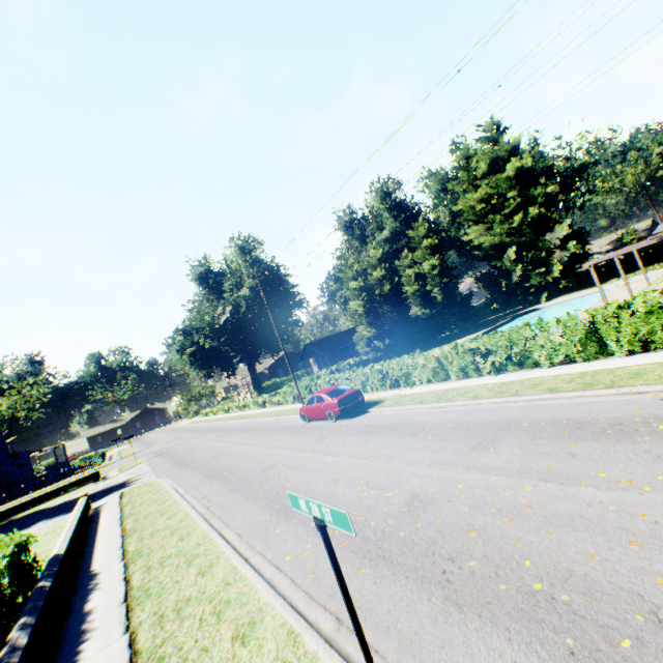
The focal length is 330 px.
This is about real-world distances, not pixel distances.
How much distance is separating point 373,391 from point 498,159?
125 ft

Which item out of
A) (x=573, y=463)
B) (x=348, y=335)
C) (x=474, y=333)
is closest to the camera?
(x=573, y=463)

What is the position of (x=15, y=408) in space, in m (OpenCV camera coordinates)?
(-67.78, 16.53, 71.00)

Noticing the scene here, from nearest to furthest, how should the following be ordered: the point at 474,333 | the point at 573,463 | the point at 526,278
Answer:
the point at 573,463
the point at 474,333
the point at 526,278

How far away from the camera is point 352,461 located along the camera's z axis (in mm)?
10578

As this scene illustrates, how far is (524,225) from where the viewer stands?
4259cm

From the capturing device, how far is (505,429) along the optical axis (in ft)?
28.9

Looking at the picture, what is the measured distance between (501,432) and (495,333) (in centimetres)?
714

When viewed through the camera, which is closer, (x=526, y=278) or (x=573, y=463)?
(x=573, y=463)

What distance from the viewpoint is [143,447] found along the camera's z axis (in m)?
46.5

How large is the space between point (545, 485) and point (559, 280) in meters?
42.2

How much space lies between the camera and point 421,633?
13.1ft

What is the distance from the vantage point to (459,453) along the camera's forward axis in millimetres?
8383

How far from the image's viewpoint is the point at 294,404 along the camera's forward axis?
30297 millimetres

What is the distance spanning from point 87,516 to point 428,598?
17.7 metres

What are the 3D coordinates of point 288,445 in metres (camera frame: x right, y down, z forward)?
(-2.05, 5.45, 15.79)

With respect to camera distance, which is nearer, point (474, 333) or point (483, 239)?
point (474, 333)

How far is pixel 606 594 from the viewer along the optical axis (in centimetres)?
364

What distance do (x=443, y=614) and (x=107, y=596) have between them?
304 inches

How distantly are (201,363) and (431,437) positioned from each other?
42552 mm

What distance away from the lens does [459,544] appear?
5.21 m

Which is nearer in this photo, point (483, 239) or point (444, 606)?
point (444, 606)

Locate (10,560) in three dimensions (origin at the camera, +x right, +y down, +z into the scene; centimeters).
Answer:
(-790, 565, 816)
